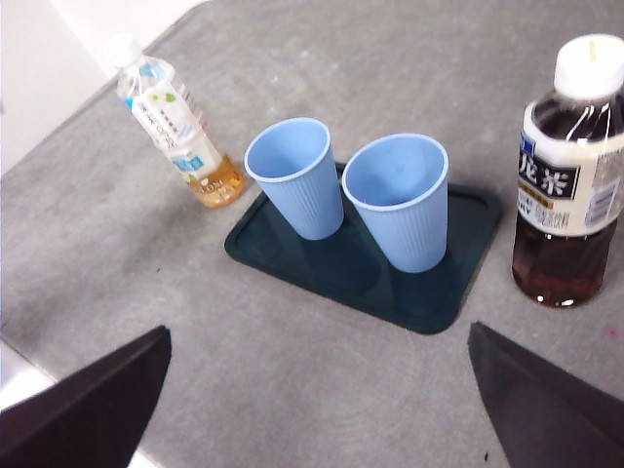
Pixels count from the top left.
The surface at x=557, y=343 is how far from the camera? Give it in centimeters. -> Its depth is about 33.6 cm.
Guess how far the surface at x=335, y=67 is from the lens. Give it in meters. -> Looks like 0.659 m.
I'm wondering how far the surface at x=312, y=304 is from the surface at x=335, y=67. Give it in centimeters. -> Best guess: 39.6 cm.
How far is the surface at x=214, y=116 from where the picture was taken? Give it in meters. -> The depth is 0.683 m.
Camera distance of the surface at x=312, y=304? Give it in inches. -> Approximately 16.7 in.
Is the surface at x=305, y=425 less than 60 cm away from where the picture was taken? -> yes
